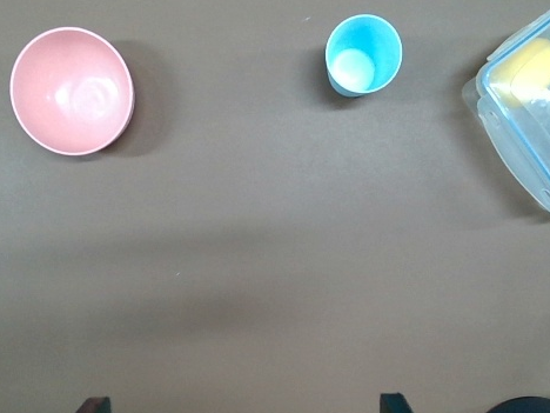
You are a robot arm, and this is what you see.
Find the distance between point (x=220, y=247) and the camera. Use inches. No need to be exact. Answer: Point (x=220, y=247) sits about 22 in away.
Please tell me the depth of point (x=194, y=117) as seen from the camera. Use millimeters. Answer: 547 mm from the camera.
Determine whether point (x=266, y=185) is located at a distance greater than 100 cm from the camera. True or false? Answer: False
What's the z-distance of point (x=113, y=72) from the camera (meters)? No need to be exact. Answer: Approximately 0.52 m.
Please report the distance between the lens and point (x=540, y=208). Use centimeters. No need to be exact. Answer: About 54 cm.
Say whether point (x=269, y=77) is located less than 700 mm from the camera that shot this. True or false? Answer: True
